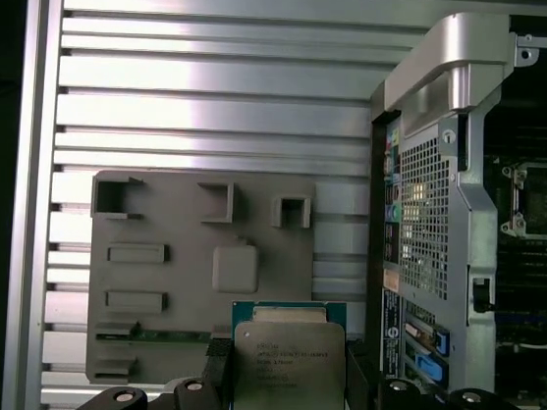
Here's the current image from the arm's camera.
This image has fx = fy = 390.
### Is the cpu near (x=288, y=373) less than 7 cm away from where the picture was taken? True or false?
False.

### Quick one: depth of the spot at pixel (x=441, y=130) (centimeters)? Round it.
Approximately 25 cm.

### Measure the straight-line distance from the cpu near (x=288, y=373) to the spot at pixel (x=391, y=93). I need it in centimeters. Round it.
Approximately 26 cm.

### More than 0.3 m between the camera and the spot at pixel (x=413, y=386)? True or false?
False.

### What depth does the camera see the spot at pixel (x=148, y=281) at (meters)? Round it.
Approximately 0.38 m.

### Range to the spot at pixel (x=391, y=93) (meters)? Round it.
Approximately 0.33 m.

